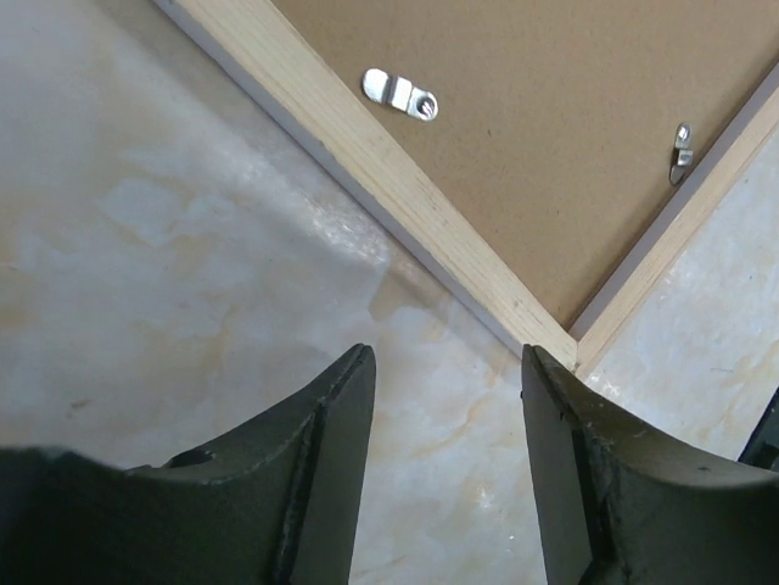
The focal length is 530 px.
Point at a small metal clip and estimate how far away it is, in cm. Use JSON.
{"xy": [387, 88], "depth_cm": 14.2}
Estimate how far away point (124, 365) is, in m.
0.14
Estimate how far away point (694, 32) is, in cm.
19.3
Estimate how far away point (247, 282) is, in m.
0.15
